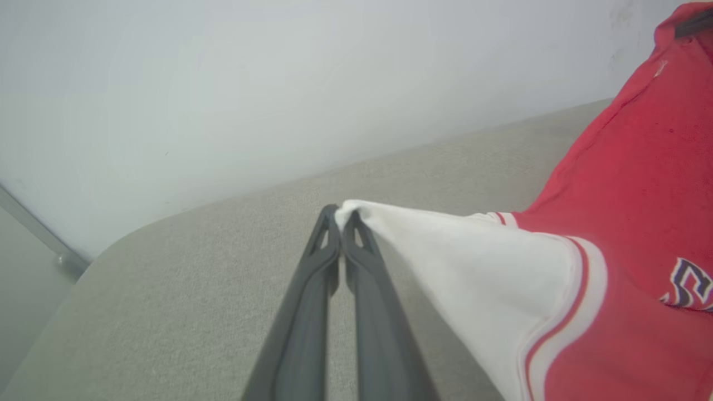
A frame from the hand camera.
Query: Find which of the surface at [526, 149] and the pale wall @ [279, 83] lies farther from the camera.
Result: When the surface at [526, 149] and the pale wall @ [279, 83] are compared by camera distance, the farther is the pale wall @ [279, 83].
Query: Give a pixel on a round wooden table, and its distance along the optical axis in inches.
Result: There isn't a round wooden table in this view.
